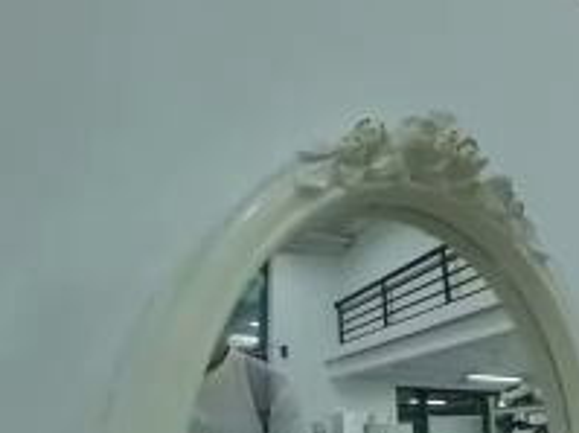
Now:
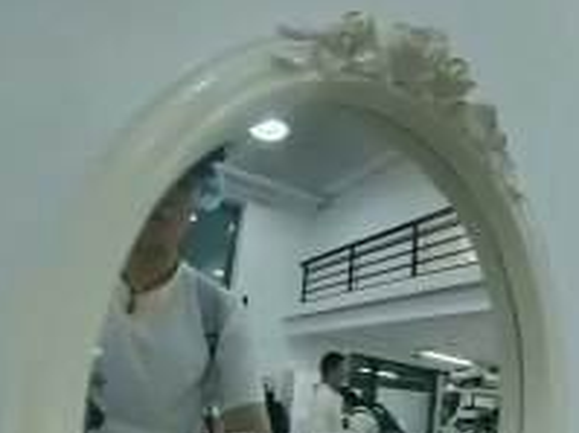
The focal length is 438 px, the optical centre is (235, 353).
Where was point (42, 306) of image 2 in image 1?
out of view
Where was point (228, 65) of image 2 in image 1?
[262, 196]
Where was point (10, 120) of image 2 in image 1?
[77, 279]
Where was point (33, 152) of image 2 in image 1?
[102, 306]
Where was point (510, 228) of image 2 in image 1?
[538, 288]
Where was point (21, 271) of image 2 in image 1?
[106, 415]
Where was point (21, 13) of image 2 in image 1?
[71, 173]
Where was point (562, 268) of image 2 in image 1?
out of view
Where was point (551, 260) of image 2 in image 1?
out of view
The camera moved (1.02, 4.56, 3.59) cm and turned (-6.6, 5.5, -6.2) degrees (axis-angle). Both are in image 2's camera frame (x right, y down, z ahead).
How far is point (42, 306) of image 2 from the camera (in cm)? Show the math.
Same point in image 1: out of view, so can't triangulate
Estimated depth: about 23.4 cm
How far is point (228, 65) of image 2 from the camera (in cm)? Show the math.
Same point in image 1: (262, 196)
Lens distortion: too large to triangulate
Estimated depth: about 27.3 cm
